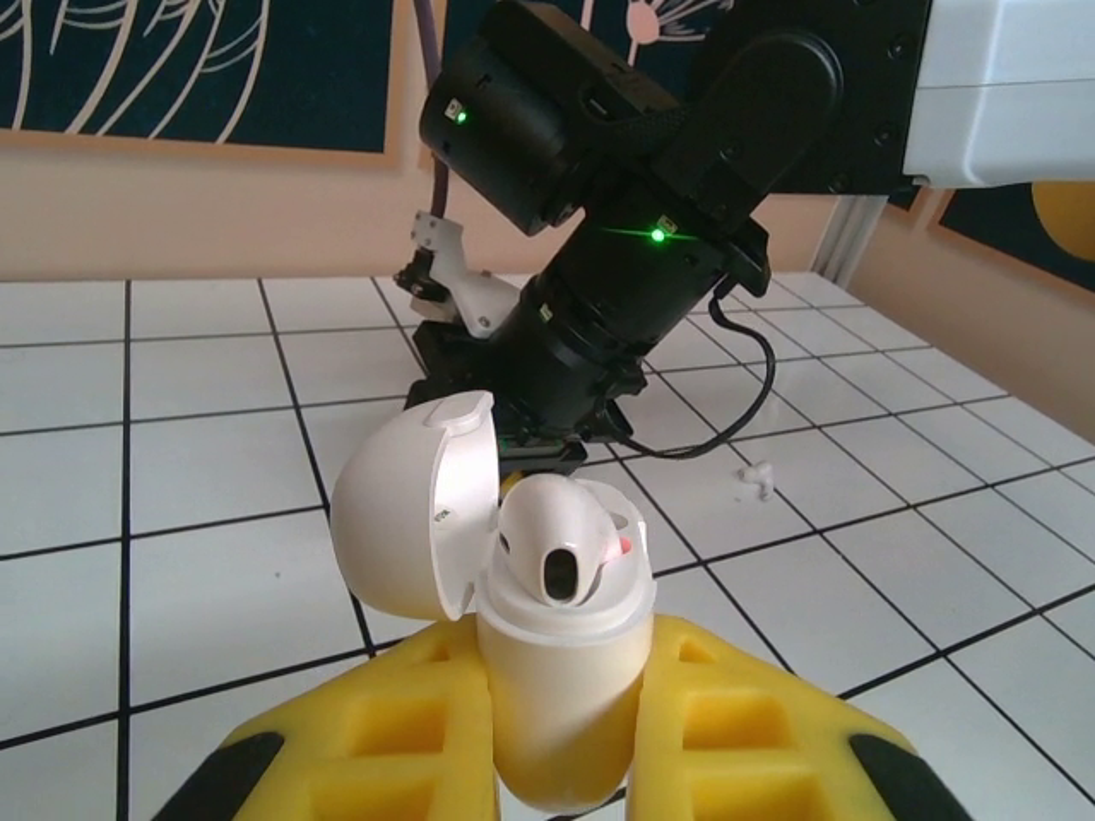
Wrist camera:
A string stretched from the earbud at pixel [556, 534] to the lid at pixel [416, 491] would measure 0.6 in.
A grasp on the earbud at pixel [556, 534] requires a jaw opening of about 0.5 in.
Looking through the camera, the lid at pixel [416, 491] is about 2.8 in away.
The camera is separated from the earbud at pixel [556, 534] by 2.8 in.
